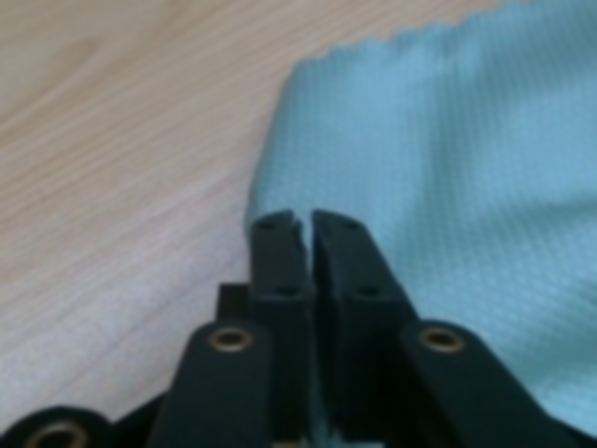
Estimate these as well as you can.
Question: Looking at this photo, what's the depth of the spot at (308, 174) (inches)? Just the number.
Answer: 5.4

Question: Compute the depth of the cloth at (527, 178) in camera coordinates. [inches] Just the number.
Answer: 6.0

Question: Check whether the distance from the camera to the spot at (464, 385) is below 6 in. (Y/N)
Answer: Y.

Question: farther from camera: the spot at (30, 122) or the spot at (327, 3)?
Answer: spot at (327, 3)

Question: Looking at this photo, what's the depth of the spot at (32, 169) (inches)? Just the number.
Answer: 5.9

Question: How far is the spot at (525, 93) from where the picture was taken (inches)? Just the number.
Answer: 6.7

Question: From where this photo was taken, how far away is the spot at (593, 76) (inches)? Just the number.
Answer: 6.9

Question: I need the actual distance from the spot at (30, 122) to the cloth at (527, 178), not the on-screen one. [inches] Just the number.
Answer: 5.8

